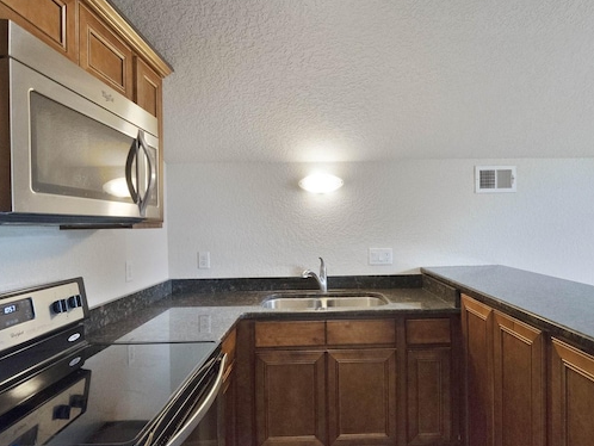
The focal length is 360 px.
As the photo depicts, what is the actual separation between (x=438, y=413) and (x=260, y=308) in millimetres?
1146

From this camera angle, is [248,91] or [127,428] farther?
[248,91]

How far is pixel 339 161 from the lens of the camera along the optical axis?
2.50 metres

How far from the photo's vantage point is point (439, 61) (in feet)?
5.66

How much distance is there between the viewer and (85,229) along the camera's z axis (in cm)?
165

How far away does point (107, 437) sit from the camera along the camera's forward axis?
31.7 inches

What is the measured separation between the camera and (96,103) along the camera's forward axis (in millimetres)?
1112

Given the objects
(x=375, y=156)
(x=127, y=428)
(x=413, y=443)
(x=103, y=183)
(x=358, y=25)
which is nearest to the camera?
(x=127, y=428)

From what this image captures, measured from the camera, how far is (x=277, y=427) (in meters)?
1.95

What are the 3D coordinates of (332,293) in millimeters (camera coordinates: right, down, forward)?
(251, 489, 2430)

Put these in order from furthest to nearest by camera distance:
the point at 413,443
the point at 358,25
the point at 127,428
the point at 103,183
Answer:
the point at 413,443
the point at 358,25
the point at 103,183
the point at 127,428

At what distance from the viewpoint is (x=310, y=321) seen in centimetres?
196

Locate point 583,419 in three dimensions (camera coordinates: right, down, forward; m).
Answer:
(0.84, 0.58, 0.97)

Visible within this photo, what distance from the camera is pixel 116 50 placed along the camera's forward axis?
137 cm

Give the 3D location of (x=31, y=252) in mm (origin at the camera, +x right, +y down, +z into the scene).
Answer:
(-960, 107, 1380)

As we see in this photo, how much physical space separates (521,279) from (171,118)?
2.17m

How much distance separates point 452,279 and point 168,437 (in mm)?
1603

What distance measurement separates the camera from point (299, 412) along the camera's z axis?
1.94 meters

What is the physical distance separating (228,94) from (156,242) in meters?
1.11

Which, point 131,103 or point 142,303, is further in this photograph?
point 142,303

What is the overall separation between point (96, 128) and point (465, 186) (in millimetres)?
2292

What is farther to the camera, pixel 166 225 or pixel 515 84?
pixel 166 225

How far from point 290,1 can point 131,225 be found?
1140mm
